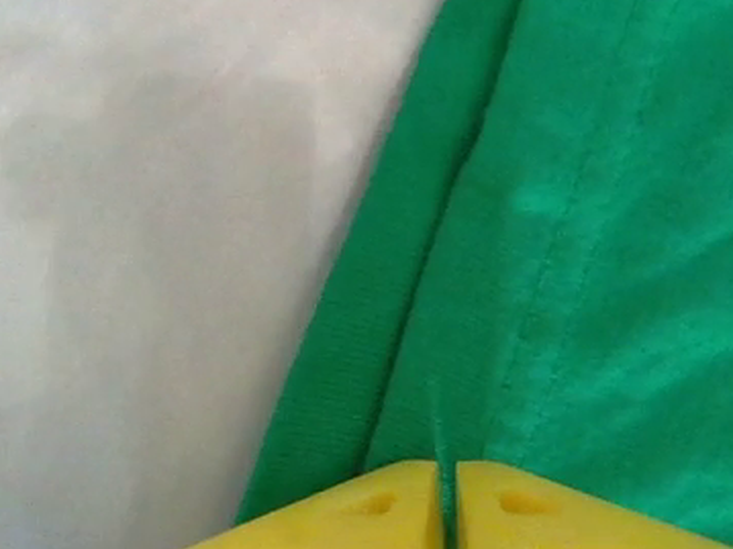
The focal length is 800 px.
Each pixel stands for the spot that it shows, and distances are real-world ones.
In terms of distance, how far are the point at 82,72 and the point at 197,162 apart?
15mm

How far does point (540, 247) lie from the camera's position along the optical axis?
3.77 inches

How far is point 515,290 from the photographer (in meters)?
0.096

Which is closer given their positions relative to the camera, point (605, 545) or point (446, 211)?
point (605, 545)

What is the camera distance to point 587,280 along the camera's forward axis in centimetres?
9.8

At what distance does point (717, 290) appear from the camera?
10.2 centimetres

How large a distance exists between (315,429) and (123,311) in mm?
25

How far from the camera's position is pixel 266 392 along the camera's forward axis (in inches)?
3.64

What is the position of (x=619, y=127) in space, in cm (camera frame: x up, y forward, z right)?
(1.8, 9.7, 3.2)

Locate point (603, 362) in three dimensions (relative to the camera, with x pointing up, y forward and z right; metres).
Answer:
(-0.011, 0.100, 0.030)

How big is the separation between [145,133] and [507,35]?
1.73 inches

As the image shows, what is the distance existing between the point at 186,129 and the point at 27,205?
18 mm

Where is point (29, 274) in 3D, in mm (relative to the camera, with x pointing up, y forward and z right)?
(0, 86, -35)

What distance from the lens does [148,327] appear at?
0.088 meters

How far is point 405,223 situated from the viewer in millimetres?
95

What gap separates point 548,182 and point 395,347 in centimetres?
2.7

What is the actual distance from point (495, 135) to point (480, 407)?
0.032m

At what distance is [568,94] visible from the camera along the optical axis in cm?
9.5

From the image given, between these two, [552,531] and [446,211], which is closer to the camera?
[552,531]

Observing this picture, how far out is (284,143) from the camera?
9.0 cm
